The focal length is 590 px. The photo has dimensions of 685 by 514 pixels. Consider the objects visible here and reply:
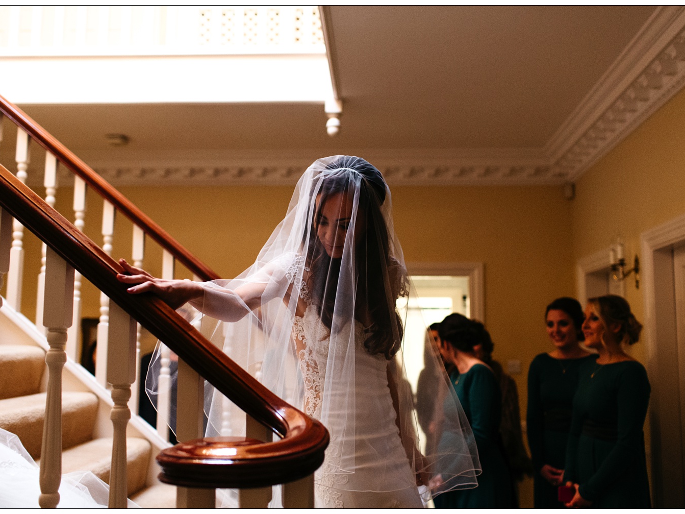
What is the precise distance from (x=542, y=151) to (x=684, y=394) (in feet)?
7.70

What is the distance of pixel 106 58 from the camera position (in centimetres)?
415

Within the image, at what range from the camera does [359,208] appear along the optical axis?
1691 millimetres

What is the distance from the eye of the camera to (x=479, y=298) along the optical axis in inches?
202

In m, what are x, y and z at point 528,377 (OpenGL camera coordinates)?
(1.07, -0.69, -3.37)

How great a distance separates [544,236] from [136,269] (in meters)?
4.50

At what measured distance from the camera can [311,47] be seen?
13.2 feet

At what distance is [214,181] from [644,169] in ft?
11.5

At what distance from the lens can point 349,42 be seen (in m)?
3.26

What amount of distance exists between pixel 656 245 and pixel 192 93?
3.17 m

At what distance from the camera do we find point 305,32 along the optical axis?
13.5ft

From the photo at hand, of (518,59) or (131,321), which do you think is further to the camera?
(518,59)

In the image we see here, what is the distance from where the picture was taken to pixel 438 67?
3.53 metres

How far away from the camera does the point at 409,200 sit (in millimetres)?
5283

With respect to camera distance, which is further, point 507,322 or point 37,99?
point 507,322

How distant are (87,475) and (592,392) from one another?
7.28ft

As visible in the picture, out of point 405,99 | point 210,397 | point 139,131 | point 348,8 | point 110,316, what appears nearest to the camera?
point 110,316

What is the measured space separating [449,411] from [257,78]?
2979mm

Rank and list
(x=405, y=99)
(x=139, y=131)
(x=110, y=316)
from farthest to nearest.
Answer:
1. (x=139, y=131)
2. (x=405, y=99)
3. (x=110, y=316)

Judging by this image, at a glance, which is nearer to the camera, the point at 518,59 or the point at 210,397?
the point at 210,397

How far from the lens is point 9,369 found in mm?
2369

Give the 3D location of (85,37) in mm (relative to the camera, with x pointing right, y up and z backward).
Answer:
(-1861, 1591, -4288)

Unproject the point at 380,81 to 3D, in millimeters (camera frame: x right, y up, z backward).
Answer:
(239, 1112, -3728)
